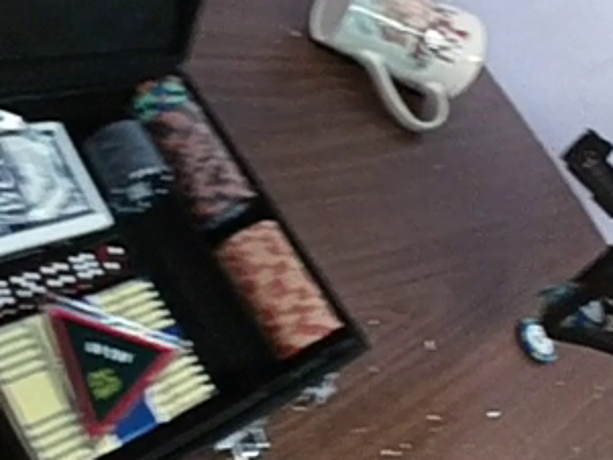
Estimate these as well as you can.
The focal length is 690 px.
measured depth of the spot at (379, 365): 17 in
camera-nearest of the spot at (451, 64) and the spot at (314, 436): The spot at (314, 436)
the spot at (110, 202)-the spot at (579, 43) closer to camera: The spot at (110, 202)
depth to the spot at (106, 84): 14 in
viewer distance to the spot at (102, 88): 14 in
